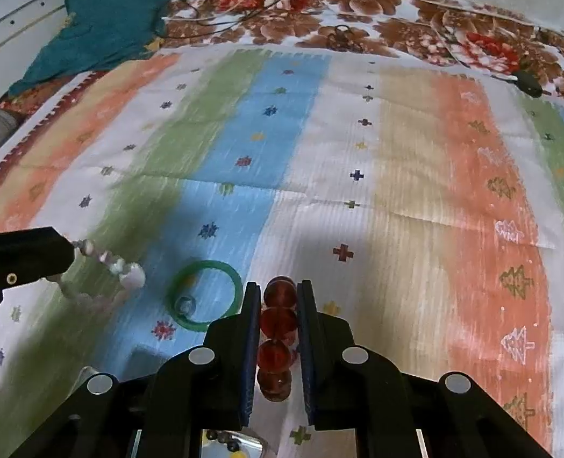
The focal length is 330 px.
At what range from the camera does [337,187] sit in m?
0.368

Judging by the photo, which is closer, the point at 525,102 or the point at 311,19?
the point at 525,102

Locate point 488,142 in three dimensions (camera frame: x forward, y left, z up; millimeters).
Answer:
(408, -305, 124)

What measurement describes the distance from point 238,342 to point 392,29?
783 mm

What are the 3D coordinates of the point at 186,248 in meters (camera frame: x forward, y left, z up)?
(0.336, 0.100, -0.021)

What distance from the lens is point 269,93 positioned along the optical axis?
1.673 feet

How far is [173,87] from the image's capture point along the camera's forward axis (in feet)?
1.814

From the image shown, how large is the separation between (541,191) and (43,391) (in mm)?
625

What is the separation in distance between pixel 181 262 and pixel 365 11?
2.482 feet

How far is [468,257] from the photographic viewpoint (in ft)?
0.976

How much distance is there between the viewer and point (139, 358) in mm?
262

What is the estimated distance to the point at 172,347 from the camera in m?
0.270

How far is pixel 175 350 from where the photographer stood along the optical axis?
268 millimetres

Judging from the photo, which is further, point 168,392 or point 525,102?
point 525,102

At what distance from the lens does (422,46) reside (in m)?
0.598

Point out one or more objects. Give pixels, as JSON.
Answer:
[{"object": "red bead bracelet", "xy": [277, 336]}]

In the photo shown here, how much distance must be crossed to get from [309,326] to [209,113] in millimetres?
460

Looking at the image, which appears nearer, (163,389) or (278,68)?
(163,389)
